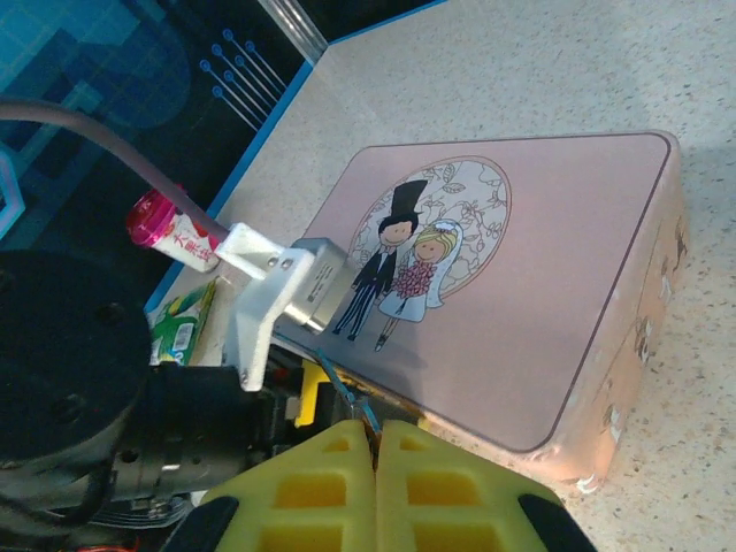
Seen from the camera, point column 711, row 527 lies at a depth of 8 inches.
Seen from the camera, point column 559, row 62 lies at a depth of 17 inches.
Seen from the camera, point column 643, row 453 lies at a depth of 9 inches.
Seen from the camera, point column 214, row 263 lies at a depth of 25 inches.
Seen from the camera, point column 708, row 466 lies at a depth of 8 inches.
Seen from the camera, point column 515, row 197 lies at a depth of 9 inches.
